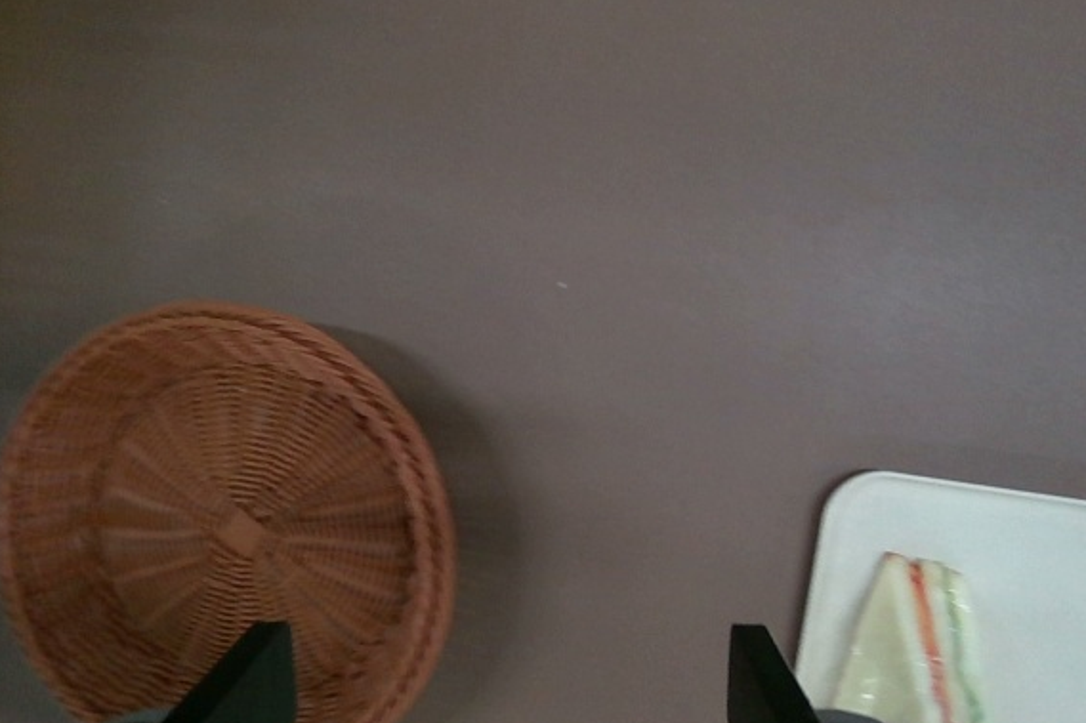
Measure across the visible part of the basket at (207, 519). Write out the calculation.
True size ≈ 28.9 cm
Edges: (1, 461), (450, 603)
Size in pixels = √((450 - 1)² + (603 - 461)²) = 471 px
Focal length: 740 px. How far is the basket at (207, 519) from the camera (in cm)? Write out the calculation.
Depth = focal length · true size / size in pixels = 740 · 28.9 / 471 = 45.4 cm
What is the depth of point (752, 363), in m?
0.444
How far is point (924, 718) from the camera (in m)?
0.423
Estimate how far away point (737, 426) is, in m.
0.448
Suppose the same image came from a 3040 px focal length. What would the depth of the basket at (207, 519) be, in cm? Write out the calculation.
Depth = focal length · true size / size in pixels = 3040 · 28.9 / 471 = 186.5 cm
